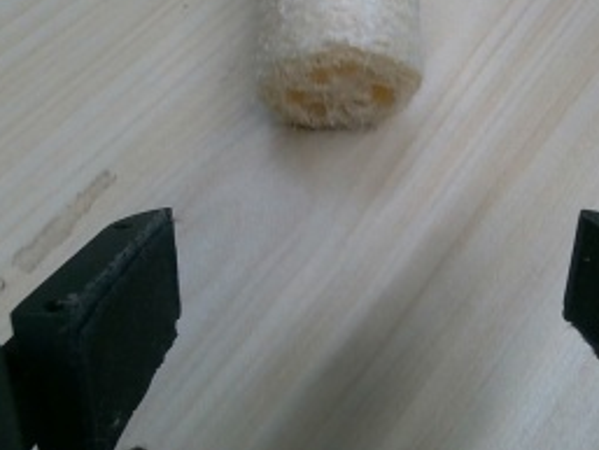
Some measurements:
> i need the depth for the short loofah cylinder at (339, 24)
4.8in
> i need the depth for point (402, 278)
5.9in
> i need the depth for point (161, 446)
5.6in
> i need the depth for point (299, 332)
5.8in
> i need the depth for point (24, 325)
2.6in
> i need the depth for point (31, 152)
6.8in
